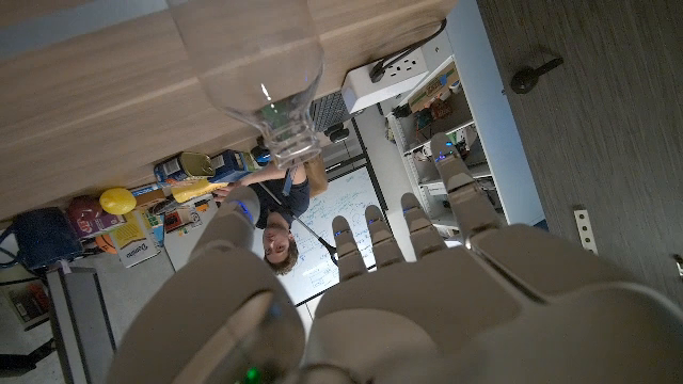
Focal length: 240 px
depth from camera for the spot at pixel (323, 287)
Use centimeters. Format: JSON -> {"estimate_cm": 198.5}
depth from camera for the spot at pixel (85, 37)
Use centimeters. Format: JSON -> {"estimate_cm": 16.4}
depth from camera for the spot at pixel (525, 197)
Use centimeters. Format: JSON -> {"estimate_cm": 133.6}
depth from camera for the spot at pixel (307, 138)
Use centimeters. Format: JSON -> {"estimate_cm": 12.4}
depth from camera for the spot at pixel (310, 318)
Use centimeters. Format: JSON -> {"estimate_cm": 220.7}
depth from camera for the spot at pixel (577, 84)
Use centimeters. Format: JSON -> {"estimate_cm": 85.5}
